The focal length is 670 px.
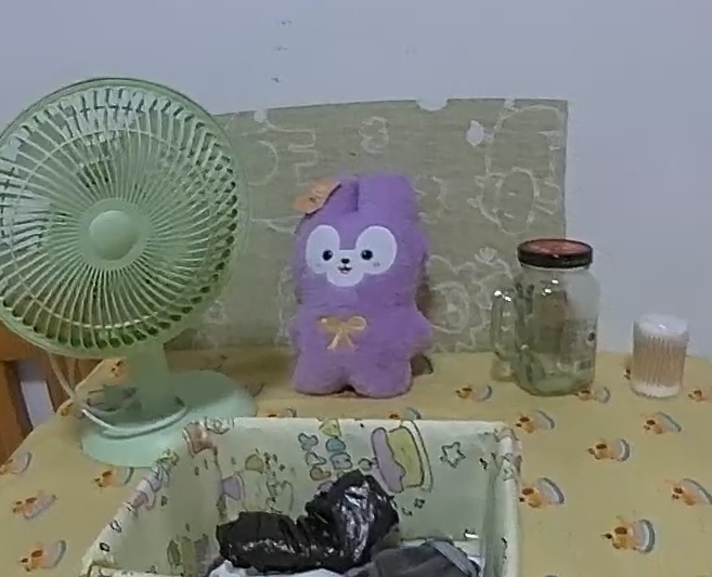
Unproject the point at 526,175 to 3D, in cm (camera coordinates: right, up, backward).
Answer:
(17.6, 12.2, -68.1)

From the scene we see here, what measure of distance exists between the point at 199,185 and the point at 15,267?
0.150 m

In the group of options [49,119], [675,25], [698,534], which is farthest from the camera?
[675,25]

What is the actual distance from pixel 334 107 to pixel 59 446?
438 mm

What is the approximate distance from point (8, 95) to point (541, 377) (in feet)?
2.274

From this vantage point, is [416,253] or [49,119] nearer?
[49,119]

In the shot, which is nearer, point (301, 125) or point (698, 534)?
point (698, 534)

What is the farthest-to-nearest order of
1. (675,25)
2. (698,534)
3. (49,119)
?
(675,25)
(49,119)
(698,534)

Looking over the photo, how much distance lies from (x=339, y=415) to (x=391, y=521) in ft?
0.850

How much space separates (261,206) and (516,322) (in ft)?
0.988

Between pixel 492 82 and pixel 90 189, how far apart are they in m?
0.411

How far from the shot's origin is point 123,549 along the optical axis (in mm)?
292

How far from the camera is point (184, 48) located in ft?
2.250

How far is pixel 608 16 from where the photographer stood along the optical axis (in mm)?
622

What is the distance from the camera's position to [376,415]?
60.6 centimetres

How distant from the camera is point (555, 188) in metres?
0.679

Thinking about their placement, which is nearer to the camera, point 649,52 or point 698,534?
point 698,534

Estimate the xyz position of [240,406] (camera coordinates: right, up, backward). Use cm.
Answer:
(-11.0, -11.0, -61.9)

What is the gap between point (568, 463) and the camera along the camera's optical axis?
0.494 meters

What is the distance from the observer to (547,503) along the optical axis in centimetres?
44.6

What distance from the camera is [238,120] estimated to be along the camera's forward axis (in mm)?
704

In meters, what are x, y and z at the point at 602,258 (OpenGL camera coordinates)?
(0.264, 0.039, -0.690)

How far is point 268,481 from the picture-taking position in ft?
1.301
